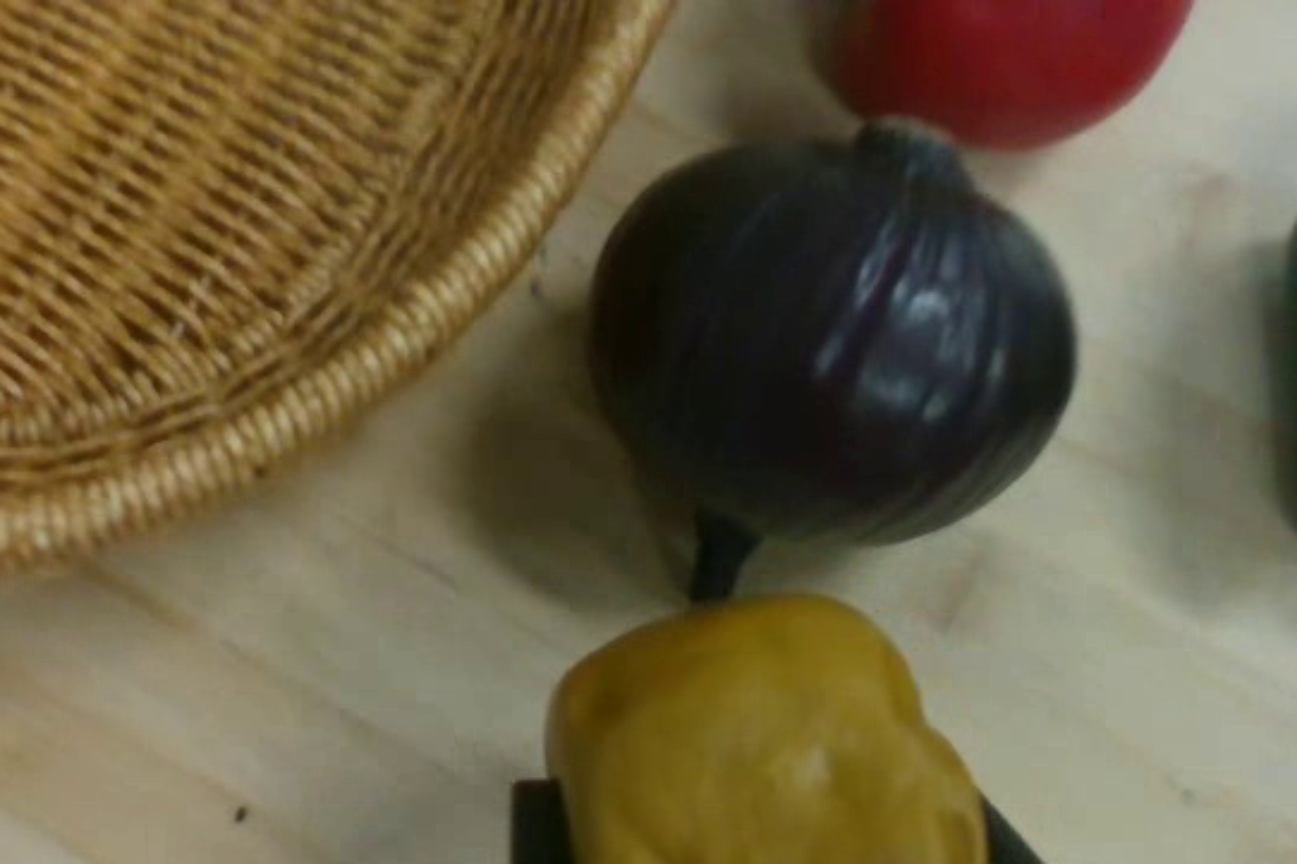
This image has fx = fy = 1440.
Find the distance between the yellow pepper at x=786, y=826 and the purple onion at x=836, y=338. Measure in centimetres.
About 9.4 centimetres.

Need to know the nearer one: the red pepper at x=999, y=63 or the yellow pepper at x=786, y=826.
The yellow pepper is closer.

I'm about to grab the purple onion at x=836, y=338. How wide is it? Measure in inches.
Around 3.1 inches across.

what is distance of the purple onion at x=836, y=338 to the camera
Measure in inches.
It's about 8.7 inches away.

